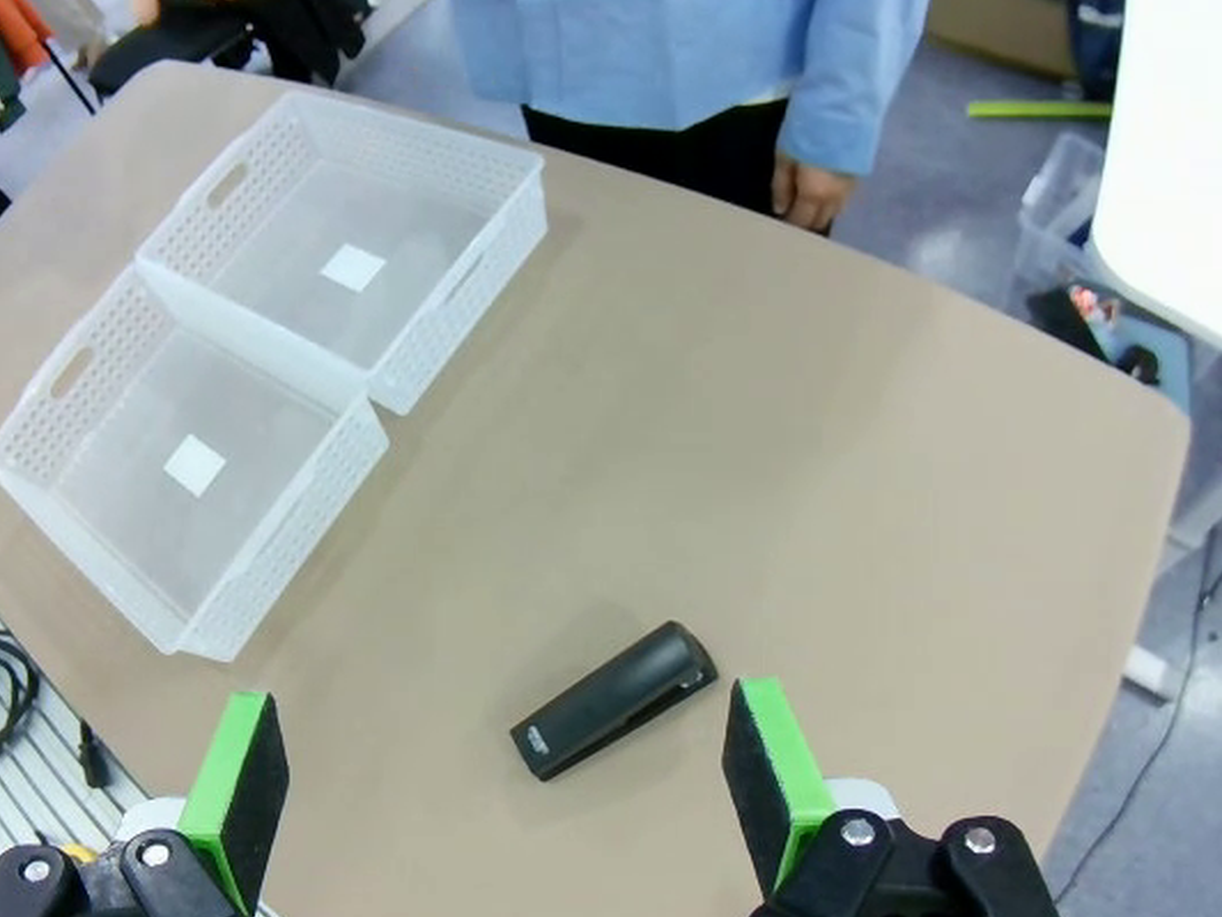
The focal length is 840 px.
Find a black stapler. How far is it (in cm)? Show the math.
Position in the image: (612, 702)
Edges: (523, 758), (702, 644)
Size in the image = sqrt((702 - 523)^2 + (758 - 644)^2) = 212 px
Real size: about 11.4 cm
Depth = focal length * real size / size in the image = 840 * 11.4 / 212 = 45.2 cm
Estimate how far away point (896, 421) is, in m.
0.501
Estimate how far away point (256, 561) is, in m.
0.510
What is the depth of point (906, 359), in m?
0.517
